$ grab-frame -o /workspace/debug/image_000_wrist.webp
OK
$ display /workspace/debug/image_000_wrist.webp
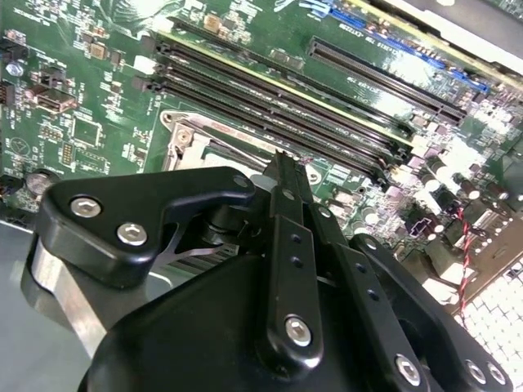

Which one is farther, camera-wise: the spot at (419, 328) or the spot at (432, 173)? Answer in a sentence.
The more distant is the spot at (432, 173).
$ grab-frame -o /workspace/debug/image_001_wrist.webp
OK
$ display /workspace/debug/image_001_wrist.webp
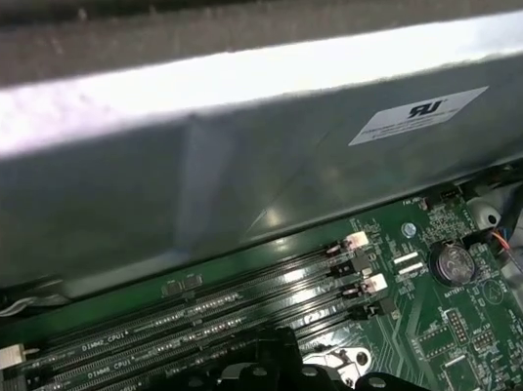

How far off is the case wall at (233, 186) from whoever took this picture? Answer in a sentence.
I'd say 95 mm.
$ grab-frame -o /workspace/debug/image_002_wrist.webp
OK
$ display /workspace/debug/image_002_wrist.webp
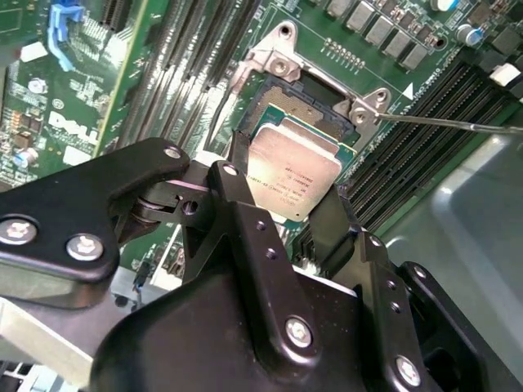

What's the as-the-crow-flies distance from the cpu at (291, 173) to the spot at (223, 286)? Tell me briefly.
Around 85 mm.
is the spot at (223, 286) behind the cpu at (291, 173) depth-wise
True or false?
False
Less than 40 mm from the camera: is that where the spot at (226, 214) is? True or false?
False
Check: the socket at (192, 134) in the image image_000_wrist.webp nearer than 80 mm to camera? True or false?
False
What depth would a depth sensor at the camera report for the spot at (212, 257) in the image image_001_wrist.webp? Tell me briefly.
Close to 176 mm.
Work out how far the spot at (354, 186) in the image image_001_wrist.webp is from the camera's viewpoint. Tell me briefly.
145 mm, roughly.
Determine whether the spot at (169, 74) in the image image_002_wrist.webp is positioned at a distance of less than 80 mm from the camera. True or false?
False
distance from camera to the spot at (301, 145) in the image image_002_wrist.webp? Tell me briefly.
Around 142 mm.
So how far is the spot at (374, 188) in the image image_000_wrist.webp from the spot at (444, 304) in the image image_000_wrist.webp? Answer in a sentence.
I'd say 92 mm.
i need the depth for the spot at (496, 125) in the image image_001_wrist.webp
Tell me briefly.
127 mm.
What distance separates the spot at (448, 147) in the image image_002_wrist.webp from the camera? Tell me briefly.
About 169 mm from the camera.
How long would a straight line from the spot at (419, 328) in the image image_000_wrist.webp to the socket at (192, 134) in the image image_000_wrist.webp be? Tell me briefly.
Close to 147 mm.
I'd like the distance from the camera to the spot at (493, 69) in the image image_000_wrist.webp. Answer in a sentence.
Its depth is about 105 mm.
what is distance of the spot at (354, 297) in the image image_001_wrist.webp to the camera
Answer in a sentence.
It's about 178 mm away.
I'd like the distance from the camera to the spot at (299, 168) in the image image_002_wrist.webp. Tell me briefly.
Close to 145 mm.
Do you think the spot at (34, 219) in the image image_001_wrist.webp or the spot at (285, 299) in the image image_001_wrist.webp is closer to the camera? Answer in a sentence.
That's the spot at (34, 219) in the image image_001_wrist.webp.
